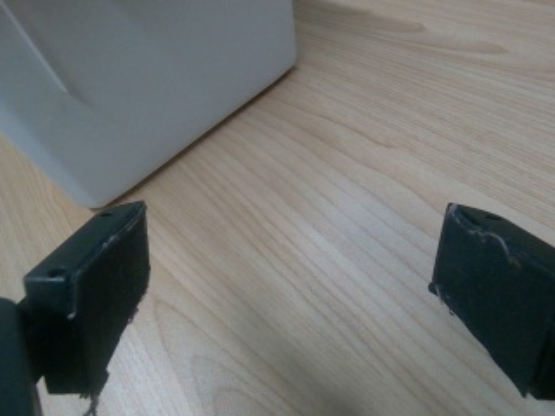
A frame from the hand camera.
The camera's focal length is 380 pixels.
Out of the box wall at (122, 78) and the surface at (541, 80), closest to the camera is the box wall at (122, 78).
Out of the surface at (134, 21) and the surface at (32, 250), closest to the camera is the surface at (134, 21).
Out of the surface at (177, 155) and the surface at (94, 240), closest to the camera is the surface at (94, 240).
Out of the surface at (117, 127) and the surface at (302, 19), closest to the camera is the surface at (117, 127).
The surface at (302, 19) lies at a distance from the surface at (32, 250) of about 9.0 inches.
